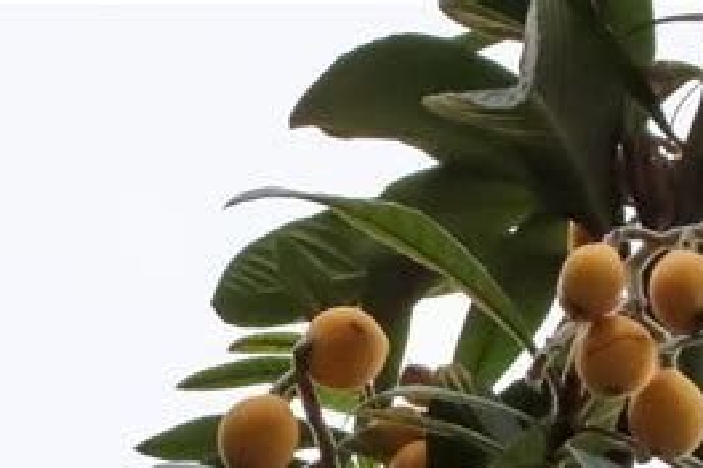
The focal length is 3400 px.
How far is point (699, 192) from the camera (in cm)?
168.2
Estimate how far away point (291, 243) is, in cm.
171.2
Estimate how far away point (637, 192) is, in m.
1.693
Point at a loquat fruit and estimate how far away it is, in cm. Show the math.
Pixel: (669, 416)
Edges: (667, 458), (672, 368)
Apparent size = sqrt((672 - 667)^2 + (458 - 368)^2) = 90 px
Physical size ≈ 3.8 cm
Depth = focal length * physical size / apparent size = 3400 * 3.8 / 90 = 143.6 cm
